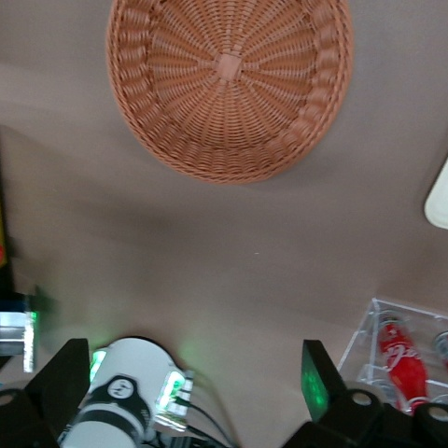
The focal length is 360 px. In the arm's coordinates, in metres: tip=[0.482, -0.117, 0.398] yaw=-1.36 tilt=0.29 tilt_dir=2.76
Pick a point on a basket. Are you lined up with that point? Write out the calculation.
Basket: at (230, 78)
Going straight down, the gripper lands at: (258, 163)
Error right in the image ≈ -0.042 m
Error up in the image ≈ 0.105 m
Image right, in the arm's axes = (cos(yaw), sin(yaw)) = (cos(-1.36), sin(-1.36)) = (0.209, -0.978)
Image up, in the arm's axes = (-sin(yaw), cos(yaw)) = (0.978, 0.209)
Move = error right × image right + error up × image up = -0.042 × (0.209, -0.978) + 0.105 × (0.978, 0.209) = (0.094, 0.063) m
New position = tip + move = (0.482, -0.117) + (0.094, 0.063) = (0.576, -0.054) m
Distance to move = √(0.094² + 0.063²) = 0.113 m
Lined up (within 0.02 m)? 0.113 ≥ 0.02, so no
